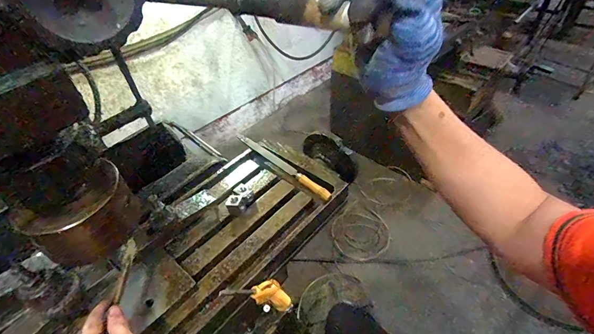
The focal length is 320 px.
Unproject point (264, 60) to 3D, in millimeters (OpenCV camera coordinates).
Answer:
(-215, -694, 2085)

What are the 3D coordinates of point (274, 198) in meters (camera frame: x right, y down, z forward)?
(-0.044, 0.062, 0.619)

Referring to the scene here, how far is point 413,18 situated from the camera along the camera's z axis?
0.719 feet

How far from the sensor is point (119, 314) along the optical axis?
0.383 m

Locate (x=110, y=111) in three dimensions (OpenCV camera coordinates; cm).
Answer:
(-87.6, -26.0, 146.7)

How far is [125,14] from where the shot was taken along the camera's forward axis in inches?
10.48

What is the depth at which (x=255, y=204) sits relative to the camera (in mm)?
609

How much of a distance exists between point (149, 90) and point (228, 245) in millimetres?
1374

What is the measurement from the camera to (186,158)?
0.669m

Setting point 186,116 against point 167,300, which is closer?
point 167,300

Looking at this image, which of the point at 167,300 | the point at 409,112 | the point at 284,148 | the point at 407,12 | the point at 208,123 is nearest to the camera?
the point at 407,12

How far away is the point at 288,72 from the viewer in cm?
235.3

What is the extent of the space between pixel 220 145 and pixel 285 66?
0.728m

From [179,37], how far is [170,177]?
1.208 meters

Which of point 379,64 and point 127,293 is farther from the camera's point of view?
point 127,293

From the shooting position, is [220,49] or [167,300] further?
[220,49]

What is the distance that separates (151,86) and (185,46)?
27.4cm

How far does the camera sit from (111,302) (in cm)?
39.1

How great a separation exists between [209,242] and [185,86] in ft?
4.665

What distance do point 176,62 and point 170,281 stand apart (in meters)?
1.441

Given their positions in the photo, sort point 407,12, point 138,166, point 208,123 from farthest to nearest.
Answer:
point 208,123 > point 138,166 > point 407,12

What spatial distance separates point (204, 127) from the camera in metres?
2.005

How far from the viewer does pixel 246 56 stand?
1898mm
